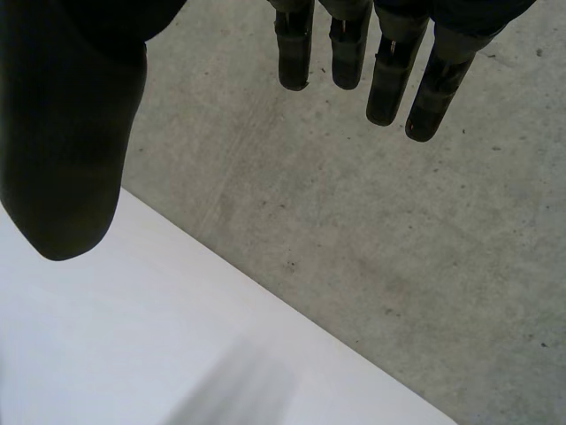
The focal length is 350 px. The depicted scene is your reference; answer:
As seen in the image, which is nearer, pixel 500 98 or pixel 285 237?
pixel 500 98

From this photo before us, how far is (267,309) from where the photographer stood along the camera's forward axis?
2.161ft

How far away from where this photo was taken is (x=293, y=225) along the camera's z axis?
68.9 cm

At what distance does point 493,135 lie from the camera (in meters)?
0.564

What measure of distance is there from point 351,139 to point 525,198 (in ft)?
0.985

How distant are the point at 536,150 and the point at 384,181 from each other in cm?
23.7

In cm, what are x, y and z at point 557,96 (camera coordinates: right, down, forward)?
(42.6, -17.4, 53.0)

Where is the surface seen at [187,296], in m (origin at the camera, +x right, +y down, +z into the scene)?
(-0.152, 0.142, 0.571)

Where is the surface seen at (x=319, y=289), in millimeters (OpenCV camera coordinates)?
(79, 157, 689)

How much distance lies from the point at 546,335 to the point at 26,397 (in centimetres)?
72.8

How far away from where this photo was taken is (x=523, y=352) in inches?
23.33

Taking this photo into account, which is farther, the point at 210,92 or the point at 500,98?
the point at 210,92

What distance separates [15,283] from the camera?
41.9cm

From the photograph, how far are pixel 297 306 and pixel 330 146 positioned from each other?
0.324 metres

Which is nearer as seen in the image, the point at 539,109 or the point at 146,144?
the point at 539,109

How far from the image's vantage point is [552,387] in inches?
23.06

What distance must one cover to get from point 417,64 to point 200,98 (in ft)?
1.370

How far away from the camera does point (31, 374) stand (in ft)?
1.110

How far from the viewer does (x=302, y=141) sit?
2.169 feet

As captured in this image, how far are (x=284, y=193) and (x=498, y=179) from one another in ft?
1.216

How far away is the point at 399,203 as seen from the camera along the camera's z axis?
2.043 ft
